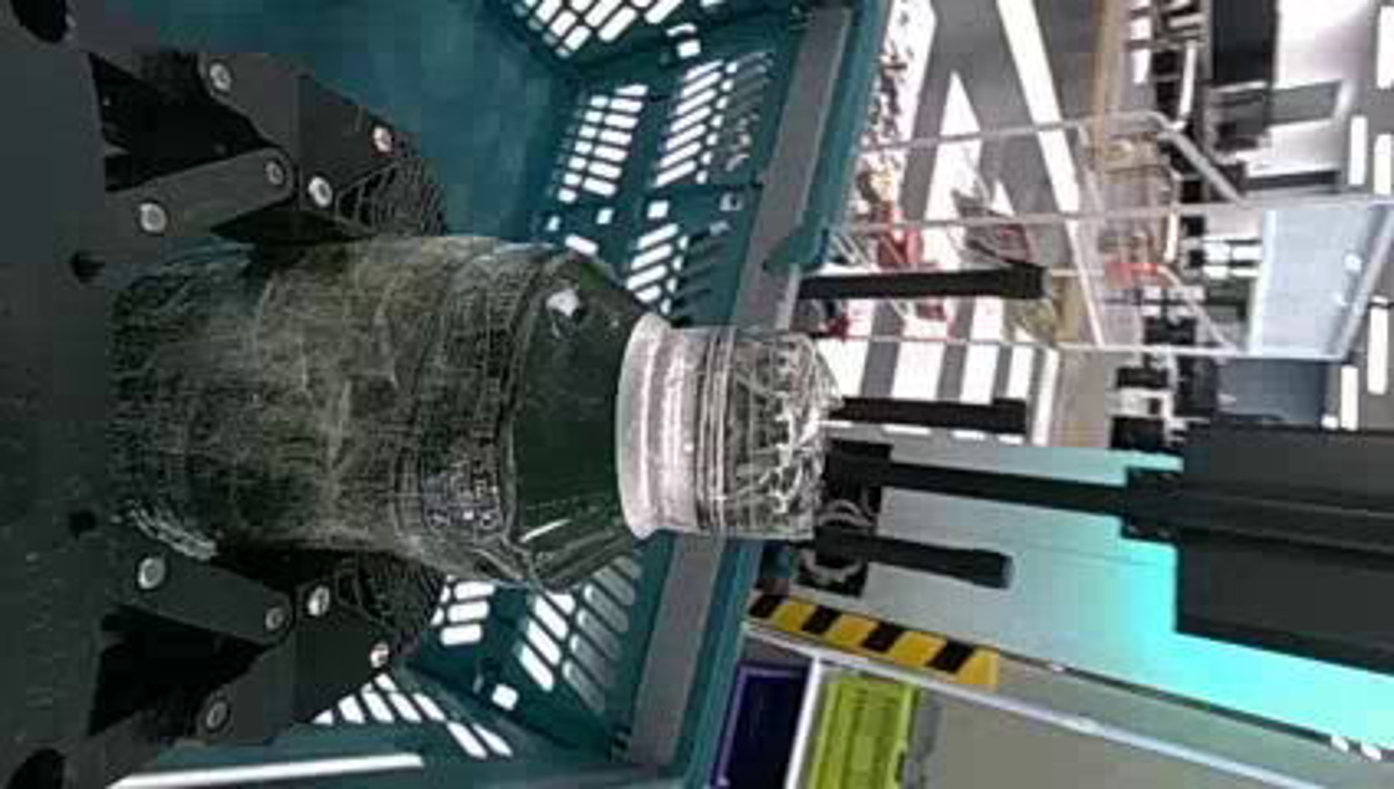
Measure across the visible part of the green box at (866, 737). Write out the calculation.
True size ≈ 20.6 cm
Edges: (815, 727), (906, 745)
Apparent size = √((906 − 815)² + (745 − 727)²) = 93 px
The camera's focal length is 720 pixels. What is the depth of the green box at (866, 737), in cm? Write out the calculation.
Depth = focal length × true size ÷ apparent size = 720 × 20.6 ÷ 93 = 159.5 cm
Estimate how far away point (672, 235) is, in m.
0.42
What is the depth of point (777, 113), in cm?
40.1
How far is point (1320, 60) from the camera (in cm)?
611.4
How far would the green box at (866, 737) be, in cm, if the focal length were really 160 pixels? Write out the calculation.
Depth = focal length × true size ÷ apparent size = 160 × 20.6 ÷ 93 = 35.4 cm
